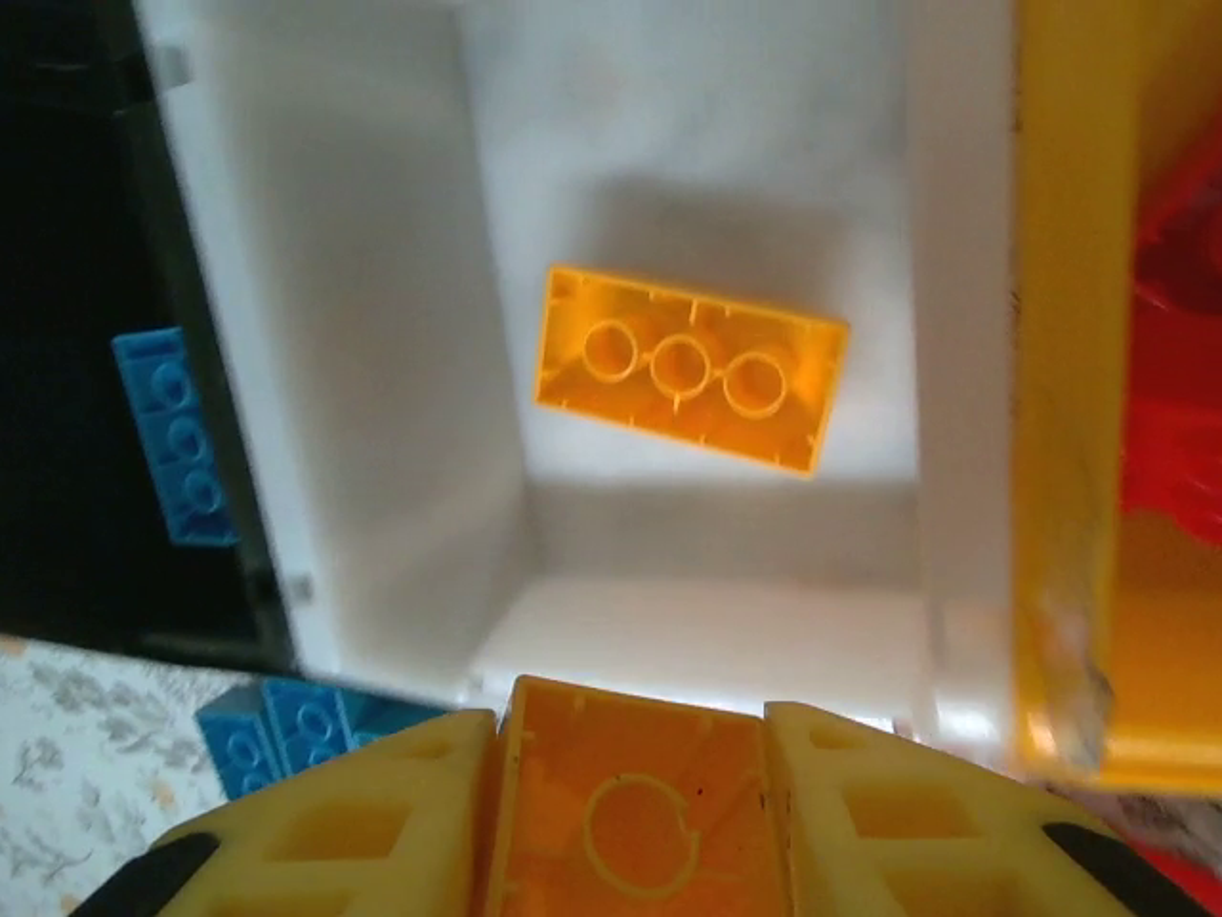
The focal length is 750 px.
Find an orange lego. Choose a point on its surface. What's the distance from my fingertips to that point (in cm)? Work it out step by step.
Where the fingertips would meet: at (626, 742), depth ≈ 9.3 cm
Orange lego: at (694, 367), depth ≈ 15.7 cm
Forward = object depth − fingertip depth = 15.7 − 9.3 = 6.4 cm
Right of the fingertips ≈ 1.5 cm
Down from the fingertips ≈ -5.4 cm
Distance = √(forward² + right² + down²) = √(6.4² + 1.5² + (-5.4)²) = 8.5 cm
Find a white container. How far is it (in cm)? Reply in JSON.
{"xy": [392, 161], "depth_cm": 15.4}
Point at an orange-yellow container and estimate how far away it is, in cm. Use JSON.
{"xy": [1100, 157], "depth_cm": 7.5}
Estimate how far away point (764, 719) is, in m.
0.087
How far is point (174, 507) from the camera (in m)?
0.226
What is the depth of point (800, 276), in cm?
16.3
